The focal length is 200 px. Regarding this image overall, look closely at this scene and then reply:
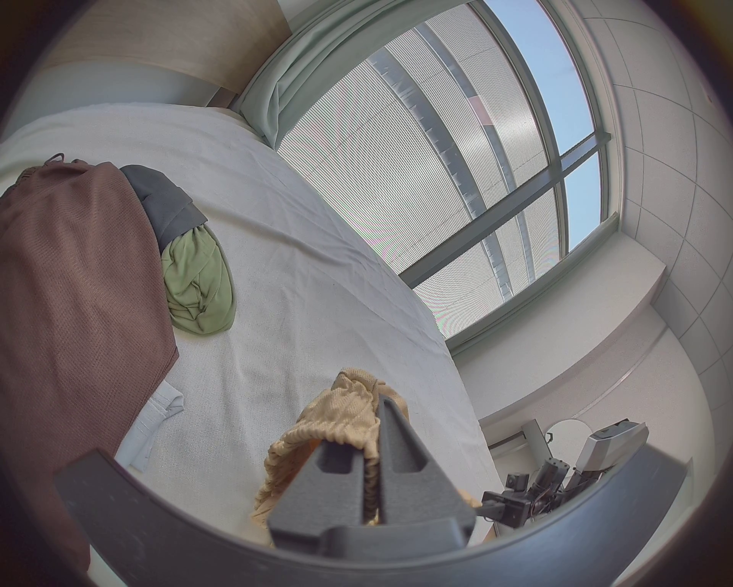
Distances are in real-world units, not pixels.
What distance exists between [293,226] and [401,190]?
866 millimetres

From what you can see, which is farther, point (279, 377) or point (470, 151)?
point (470, 151)

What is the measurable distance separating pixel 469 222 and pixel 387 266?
745 millimetres

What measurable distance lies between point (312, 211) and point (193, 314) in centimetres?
64.8

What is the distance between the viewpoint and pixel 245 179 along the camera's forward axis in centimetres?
43.4

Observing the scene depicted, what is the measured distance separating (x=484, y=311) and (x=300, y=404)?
208.6 cm

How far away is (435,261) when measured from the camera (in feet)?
4.71

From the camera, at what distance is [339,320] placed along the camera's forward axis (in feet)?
1.46

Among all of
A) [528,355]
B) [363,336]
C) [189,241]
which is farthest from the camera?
[528,355]

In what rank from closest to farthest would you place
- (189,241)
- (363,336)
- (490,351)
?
(189,241) → (363,336) → (490,351)

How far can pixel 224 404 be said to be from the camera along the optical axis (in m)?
0.16

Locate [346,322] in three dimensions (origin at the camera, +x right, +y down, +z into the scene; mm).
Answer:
(-46, 68, 464)

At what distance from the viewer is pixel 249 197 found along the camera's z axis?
0.41 m

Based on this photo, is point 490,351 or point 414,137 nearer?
point 414,137

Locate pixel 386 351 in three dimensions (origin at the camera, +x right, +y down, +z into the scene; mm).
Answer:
(58, 164, 545)

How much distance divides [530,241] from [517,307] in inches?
26.73

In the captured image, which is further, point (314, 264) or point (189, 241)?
point (314, 264)

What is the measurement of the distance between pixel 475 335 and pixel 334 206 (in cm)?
178.3

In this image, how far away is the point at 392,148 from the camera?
94.5 cm

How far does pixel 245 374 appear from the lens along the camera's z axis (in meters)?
0.20

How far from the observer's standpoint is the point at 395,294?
0.99 m

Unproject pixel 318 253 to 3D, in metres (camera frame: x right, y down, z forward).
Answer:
(-0.134, -0.112, 0.540)

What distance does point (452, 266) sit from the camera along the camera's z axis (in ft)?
4.80
